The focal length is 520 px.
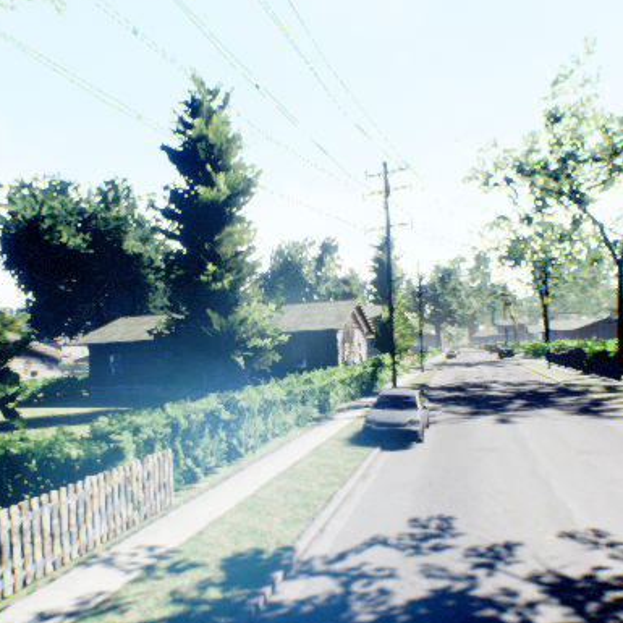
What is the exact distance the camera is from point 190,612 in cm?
613

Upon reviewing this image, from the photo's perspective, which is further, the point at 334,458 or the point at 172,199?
the point at 172,199

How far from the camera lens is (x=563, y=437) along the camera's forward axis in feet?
57.4

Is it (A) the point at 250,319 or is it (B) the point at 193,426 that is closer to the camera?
(B) the point at 193,426

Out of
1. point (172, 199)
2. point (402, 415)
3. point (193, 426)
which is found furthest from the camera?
point (172, 199)

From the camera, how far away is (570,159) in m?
38.4

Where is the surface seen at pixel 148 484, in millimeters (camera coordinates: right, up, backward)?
(-3391, -3584, -10146)

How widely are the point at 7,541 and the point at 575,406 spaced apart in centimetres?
2451

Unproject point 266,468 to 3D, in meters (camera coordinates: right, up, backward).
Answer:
(-1.29, -4.39, -13.95)

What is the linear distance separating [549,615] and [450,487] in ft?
18.8

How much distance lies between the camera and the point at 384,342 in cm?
4884

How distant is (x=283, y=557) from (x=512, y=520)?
4.52 meters

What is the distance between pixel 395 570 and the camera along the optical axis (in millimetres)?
7534

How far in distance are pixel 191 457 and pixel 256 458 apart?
2.94 m

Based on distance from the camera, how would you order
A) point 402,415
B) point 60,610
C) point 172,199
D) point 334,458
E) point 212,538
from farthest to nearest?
point 172,199
point 402,415
point 334,458
point 212,538
point 60,610

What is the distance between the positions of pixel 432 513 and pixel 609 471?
5.64 metres

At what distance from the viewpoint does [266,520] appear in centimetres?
960

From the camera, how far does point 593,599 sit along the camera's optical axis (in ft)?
21.5

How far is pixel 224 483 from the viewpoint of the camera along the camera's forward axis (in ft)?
41.0

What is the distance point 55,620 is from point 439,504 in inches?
297

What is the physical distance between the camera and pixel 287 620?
613 cm

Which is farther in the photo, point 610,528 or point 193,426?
point 193,426

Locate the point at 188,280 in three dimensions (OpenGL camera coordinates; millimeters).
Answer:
(-7405, 1722, -30590)
